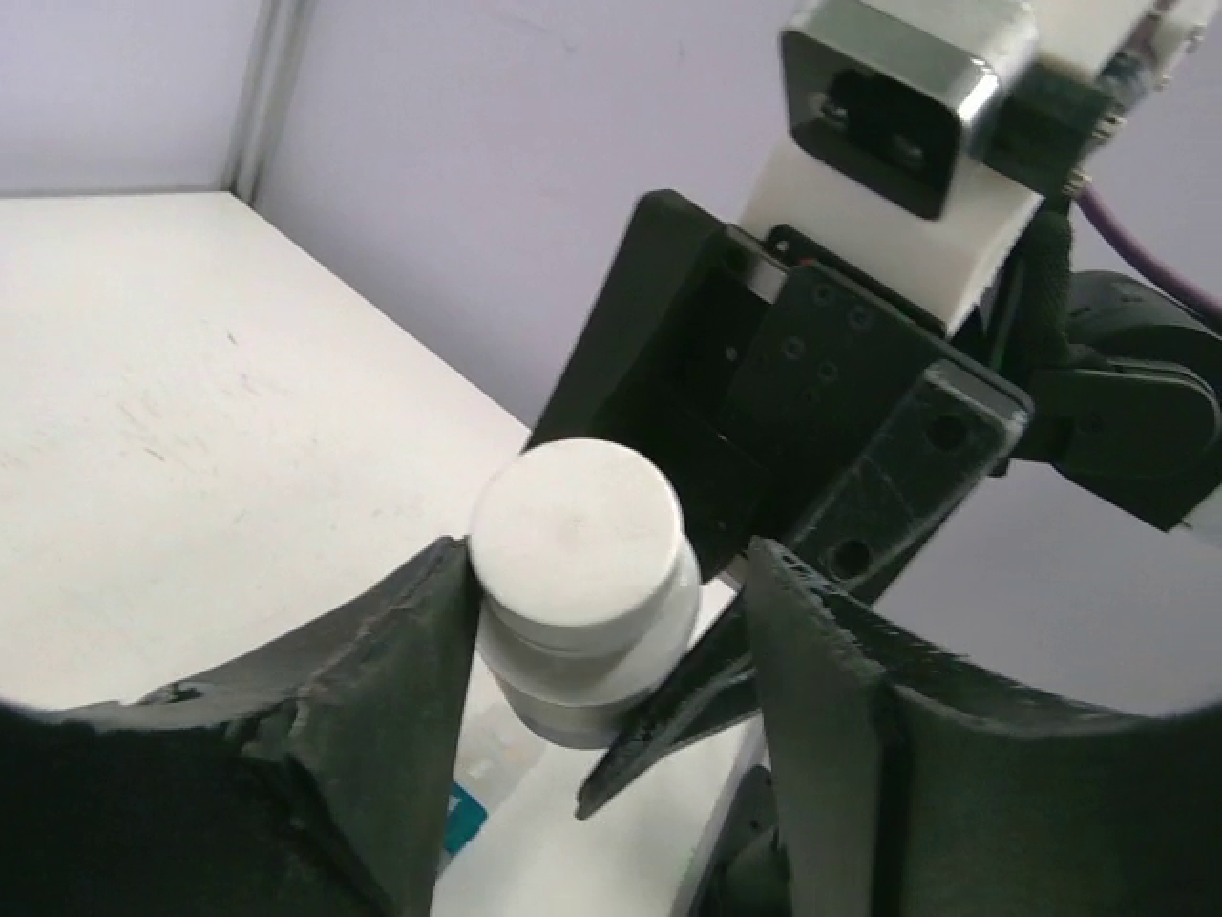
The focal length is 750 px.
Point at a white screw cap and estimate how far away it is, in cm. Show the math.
Position in the image: (577, 530)
Edges: (529, 639), (617, 444)
Apparent size = √((617 - 529)² + (639 - 444)²) = 214 px
Actual size ≈ 4.0 cm
Distance = focal length × actual size / apparent size = 750 × 4.0 / 214 = 14.0 cm
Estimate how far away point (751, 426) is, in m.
0.193
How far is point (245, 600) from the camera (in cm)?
42.2
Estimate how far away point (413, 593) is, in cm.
11.1
